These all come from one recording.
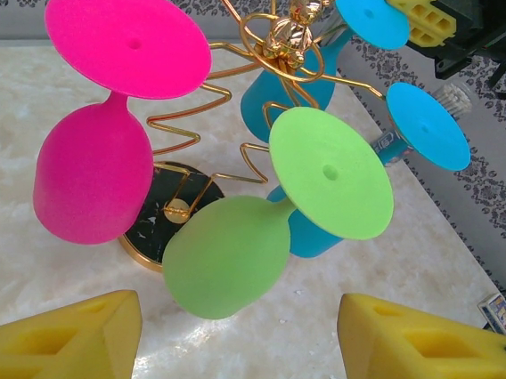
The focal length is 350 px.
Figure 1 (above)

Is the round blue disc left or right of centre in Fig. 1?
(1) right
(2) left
1
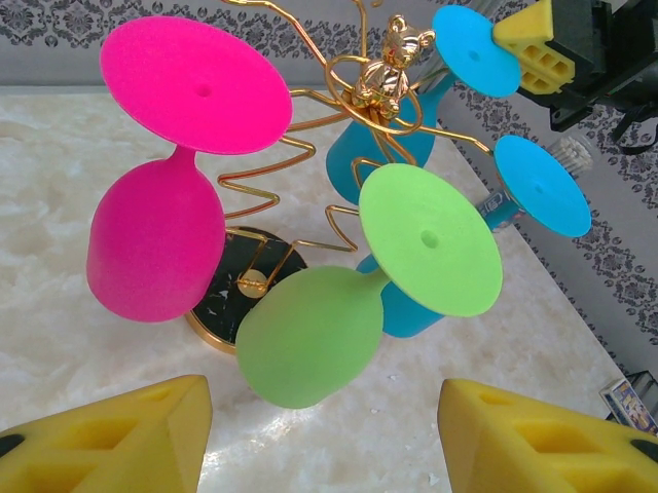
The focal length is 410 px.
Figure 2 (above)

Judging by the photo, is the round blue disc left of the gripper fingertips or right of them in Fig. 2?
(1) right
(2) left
1
